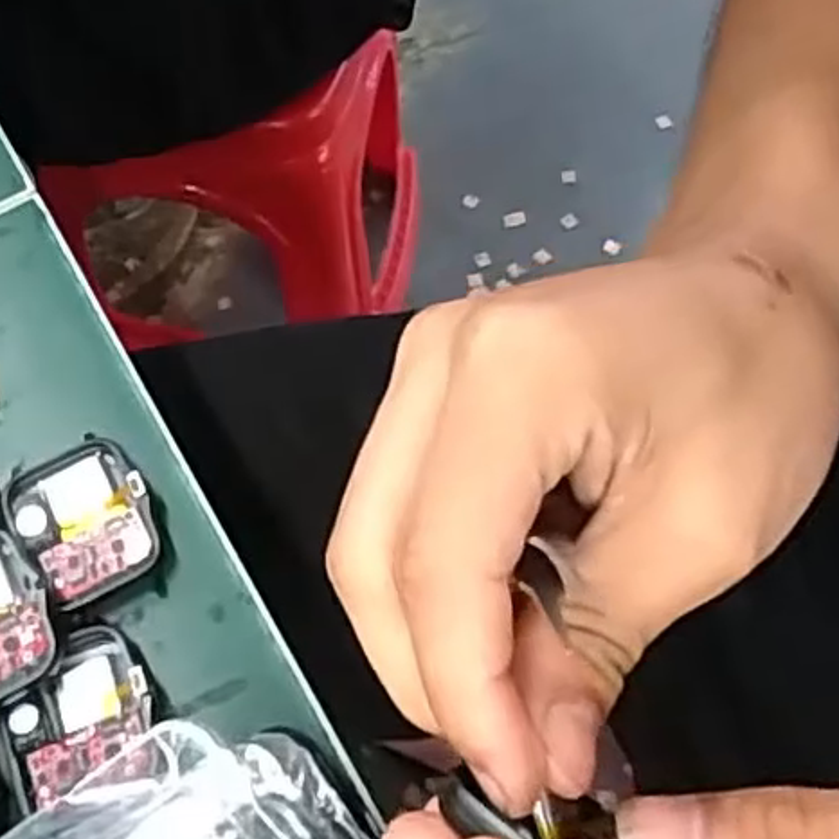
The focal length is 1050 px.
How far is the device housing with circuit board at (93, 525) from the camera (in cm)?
29.4
